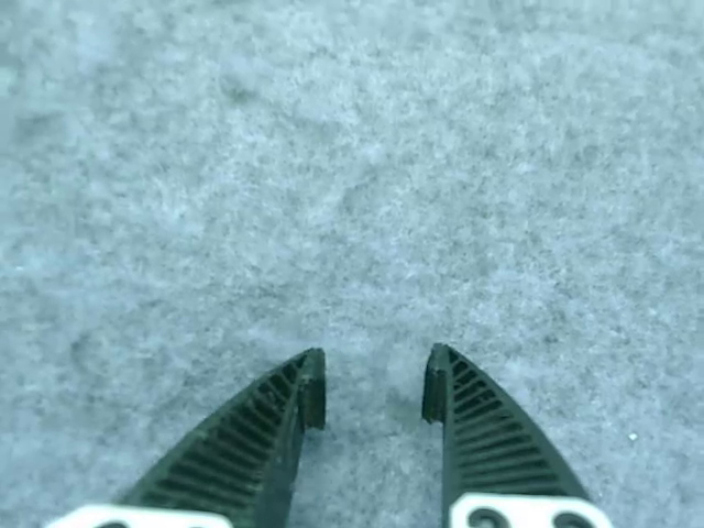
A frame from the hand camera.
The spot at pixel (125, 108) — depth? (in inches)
~5.0 inches.
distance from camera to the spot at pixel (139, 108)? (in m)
~0.127 meters.
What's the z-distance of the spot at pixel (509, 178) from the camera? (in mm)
~137 millimeters.
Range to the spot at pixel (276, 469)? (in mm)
~89 millimeters.
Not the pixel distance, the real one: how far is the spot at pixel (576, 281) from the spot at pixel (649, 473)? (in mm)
~53 millimeters.
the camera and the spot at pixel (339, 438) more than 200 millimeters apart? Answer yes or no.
No.
